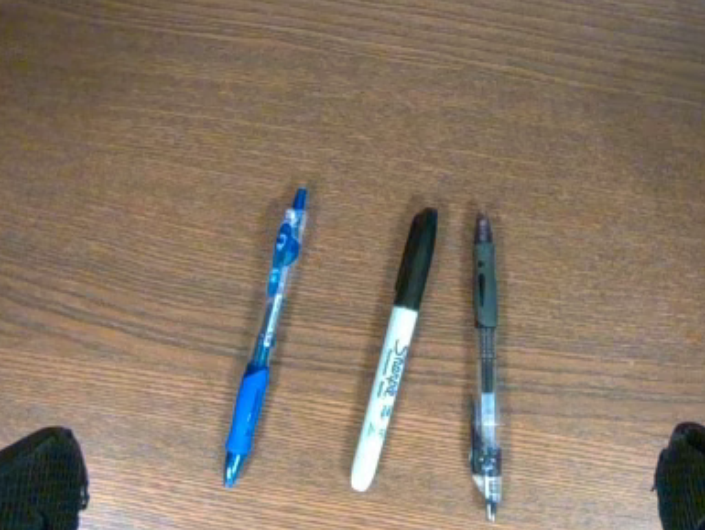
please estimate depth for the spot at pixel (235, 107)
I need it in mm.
309 mm
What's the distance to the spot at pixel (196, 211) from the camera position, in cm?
30.3 cm
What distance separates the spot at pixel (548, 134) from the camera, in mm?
300 mm
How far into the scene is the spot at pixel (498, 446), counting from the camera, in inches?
10.9 in
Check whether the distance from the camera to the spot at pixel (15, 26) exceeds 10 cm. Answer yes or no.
Yes
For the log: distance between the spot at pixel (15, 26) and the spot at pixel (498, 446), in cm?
32.9 cm
